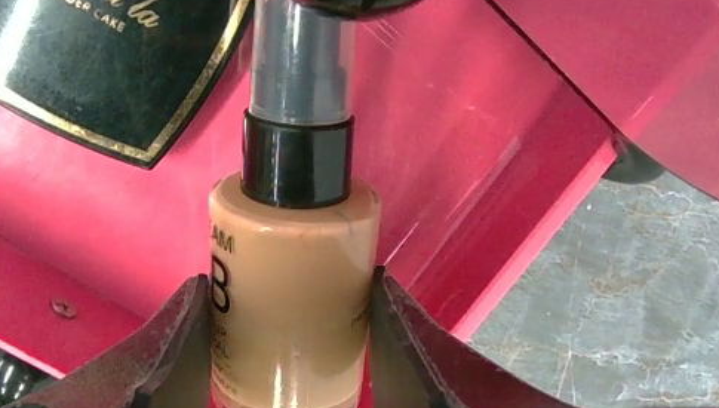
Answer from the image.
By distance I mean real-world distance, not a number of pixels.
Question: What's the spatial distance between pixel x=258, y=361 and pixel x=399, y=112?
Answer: 84 millimeters

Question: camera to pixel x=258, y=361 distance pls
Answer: 128 millimeters

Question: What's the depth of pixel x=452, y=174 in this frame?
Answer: 188 millimeters

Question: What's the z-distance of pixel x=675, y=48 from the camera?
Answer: 96 millimeters

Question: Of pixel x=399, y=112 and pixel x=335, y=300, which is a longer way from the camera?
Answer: pixel x=399, y=112

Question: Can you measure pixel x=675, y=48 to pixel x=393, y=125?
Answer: 93 millimeters

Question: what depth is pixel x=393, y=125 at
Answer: 181 millimeters

